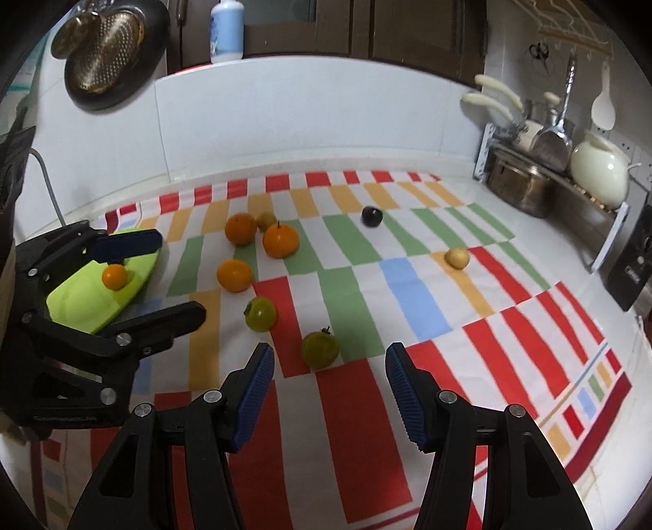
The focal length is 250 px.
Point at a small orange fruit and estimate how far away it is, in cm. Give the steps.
Pixel: (234, 273)
Opposite edges: (234, 259), (234, 292)
Size in the image = 292 - 259 = 33 px
True size ~ 3.2 cm
Distance = focal length * true size / size in the image = 250 * 3.2 / 33 = 24.2 cm
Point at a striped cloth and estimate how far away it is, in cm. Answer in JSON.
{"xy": [501, 334], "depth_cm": 20.6}
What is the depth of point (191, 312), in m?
0.114
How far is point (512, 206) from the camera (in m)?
0.456
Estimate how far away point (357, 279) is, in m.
0.258
